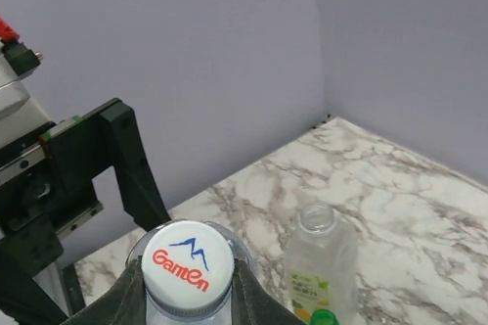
Query: Should the photographer's focus distance for the bottle at 321,250 be set farther or nearer compared with that for the white cap at 189,256?
Result: farther
Query: If the bottle at 321,250 and the white cap at 189,256 were towed in a line straight toward the camera, would the bottle at 321,250 be in front?
Result: no
Query: If a zoomed-in crop is centered on the bottle at 321,250 and I want it on the white cap at 189,256 instead, which way do I slide the crop, left or right?
Result: left
Query: If the white cap at 189,256 and the bottle at 321,250 traded places, would the white cap at 189,256 end up to the left or right of the bottle at 321,250?
Result: right
